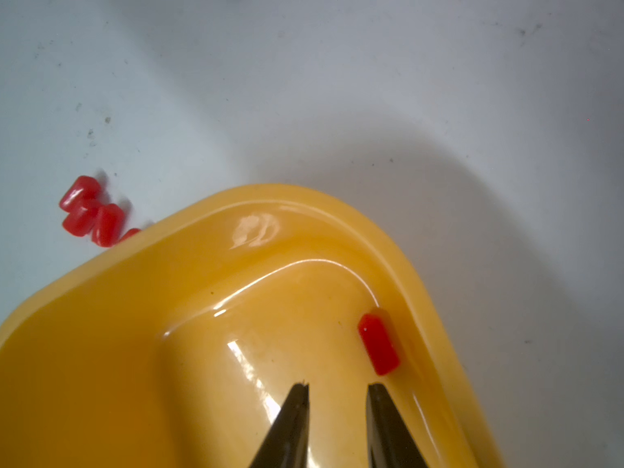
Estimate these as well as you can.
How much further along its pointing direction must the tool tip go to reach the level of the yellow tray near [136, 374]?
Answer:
2.8 cm.
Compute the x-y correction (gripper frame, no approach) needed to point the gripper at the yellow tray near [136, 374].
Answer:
Left 9.5 cm / down 2.4 cm.
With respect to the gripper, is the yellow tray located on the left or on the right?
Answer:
Left.
